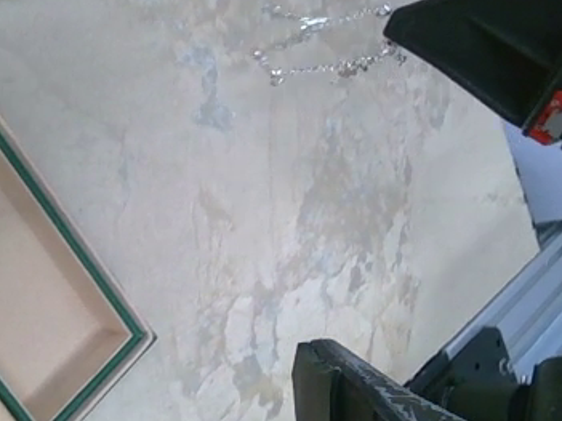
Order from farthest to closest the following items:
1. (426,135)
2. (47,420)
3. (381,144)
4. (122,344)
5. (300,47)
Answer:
(426,135)
(381,144)
(300,47)
(122,344)
(47,420)

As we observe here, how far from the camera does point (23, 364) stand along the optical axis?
0.286m

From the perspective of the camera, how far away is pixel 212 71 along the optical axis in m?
0.450

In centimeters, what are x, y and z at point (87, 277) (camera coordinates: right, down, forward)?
(-8.8, 3.0, 30.2)

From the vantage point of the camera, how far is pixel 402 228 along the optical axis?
22.64 inches

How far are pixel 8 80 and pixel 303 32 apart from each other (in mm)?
243

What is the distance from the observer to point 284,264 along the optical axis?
473 mm

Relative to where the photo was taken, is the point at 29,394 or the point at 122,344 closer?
the point at 29,394

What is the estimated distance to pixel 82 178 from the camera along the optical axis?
1.212 feet

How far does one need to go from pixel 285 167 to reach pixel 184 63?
104mm

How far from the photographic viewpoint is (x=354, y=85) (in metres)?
0.556

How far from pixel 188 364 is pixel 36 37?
206 millimetres

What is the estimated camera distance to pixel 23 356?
28.7 cm

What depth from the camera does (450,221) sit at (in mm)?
628

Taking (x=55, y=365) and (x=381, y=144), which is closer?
(x=55, y=365)

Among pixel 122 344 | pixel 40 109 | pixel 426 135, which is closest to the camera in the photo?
pixel 122 344

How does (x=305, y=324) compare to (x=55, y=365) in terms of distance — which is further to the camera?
(x=305, y=324)

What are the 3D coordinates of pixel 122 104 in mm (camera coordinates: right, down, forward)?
(-93, -62, 395)

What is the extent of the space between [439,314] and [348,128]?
177 millimetres

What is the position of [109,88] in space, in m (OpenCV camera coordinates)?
(-0.099, -0.070, 0.391)

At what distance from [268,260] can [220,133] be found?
3.53 inches

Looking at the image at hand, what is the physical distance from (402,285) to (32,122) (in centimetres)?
32.8

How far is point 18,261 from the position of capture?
292mm
